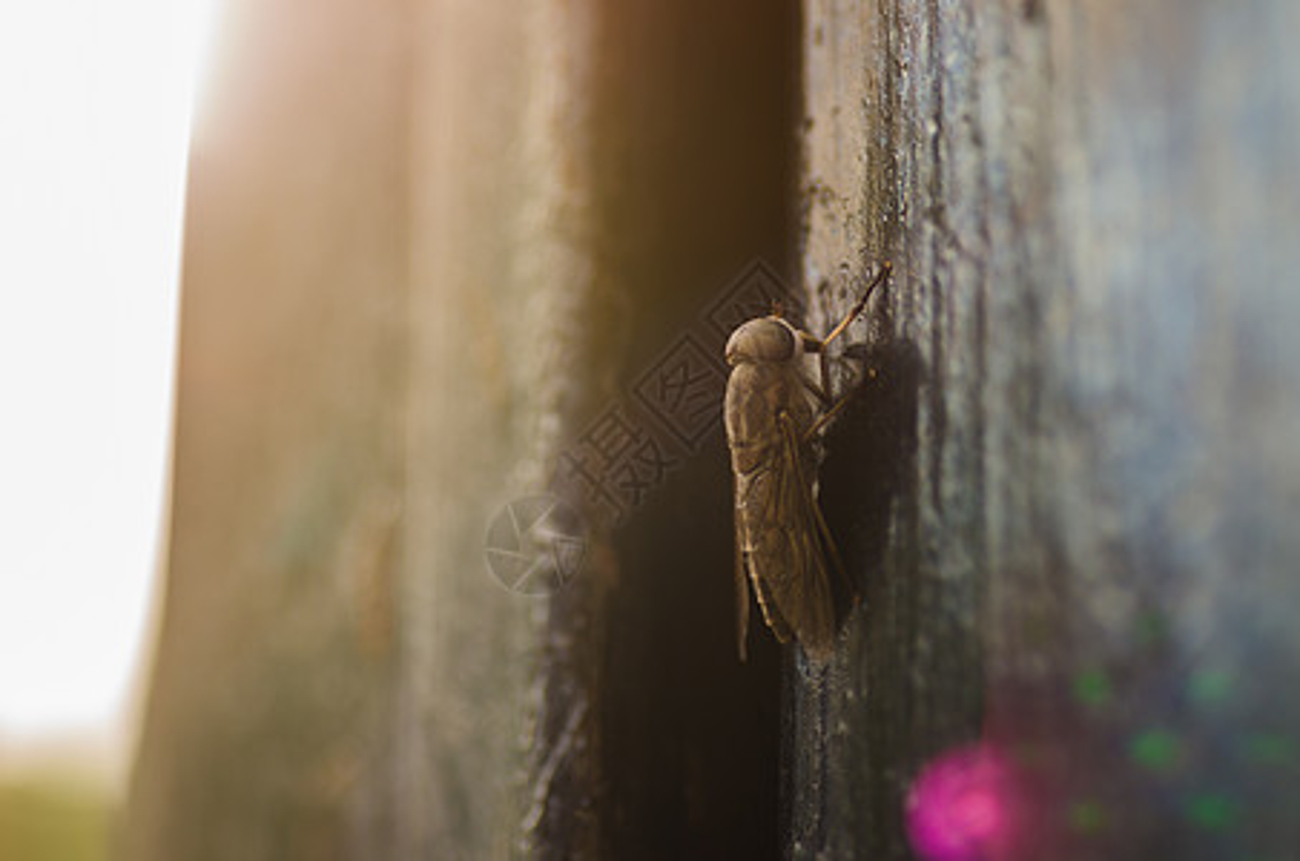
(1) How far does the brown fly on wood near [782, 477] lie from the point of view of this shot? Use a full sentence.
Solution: From where the picture was taken, the brown fly on wood near [782, 477] is about 0.089 metres away.
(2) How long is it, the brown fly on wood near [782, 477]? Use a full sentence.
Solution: Measured end to end, the brown fly on wood near [782, 477] is approximately 0.018 metres.
